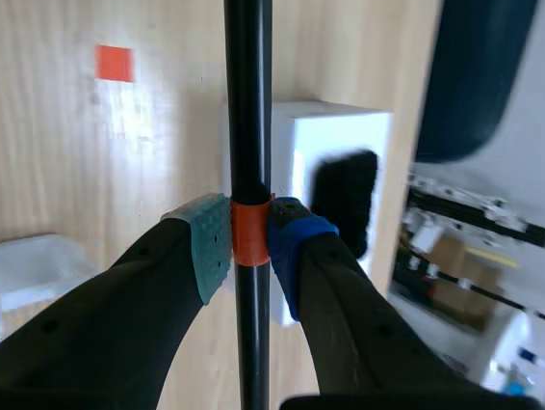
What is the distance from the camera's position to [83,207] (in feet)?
0.781

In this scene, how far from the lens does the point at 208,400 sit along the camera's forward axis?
379 mm

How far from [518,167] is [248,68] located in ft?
5.380

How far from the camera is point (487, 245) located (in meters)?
2.006

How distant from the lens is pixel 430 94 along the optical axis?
0.490m

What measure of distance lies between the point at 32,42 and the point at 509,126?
1484 millimetres

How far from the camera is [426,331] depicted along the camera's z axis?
2.069 metres

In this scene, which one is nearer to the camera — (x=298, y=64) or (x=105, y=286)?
(x=105, y=286)

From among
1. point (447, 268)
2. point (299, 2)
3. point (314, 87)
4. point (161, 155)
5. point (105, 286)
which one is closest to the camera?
point (105, 286)

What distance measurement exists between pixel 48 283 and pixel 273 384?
316 mm

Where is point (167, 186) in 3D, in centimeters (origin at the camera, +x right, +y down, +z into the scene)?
(-7.5, -1.3, 27.3)

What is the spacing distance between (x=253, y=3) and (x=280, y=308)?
0.736 ft

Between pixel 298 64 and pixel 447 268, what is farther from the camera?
pixel 447 268

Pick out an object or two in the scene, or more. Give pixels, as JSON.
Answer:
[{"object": "orange band", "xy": [248, 232]}]

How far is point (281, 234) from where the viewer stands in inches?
3.98

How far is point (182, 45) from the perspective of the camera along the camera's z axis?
0.247 m

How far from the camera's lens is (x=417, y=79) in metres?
0.454

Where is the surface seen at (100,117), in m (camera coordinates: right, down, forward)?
(-0.103, -0.053, 0.228)
